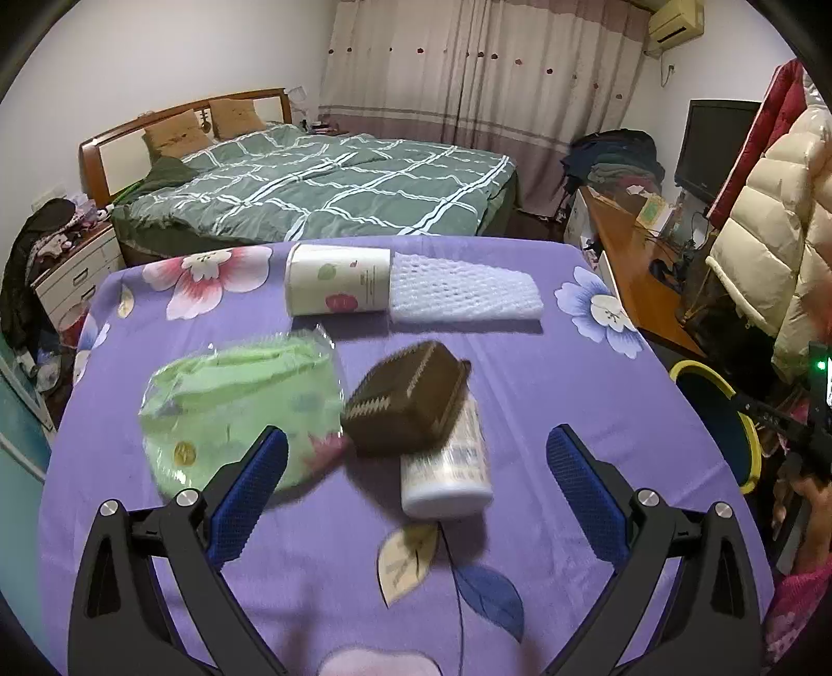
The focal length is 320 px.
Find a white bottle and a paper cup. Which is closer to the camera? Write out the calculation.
White bottle: at (446, 482), depth ≈ 13.6 cm
Paper cup: at (327, 280), depth ≈ 24.5 cm
Depths: 13.6 < 24.5
Answer: white bottle
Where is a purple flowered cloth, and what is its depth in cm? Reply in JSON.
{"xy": [527, 573], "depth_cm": 13.9}
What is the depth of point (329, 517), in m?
0.16
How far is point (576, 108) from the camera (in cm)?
194.4
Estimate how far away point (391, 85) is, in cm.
233.3
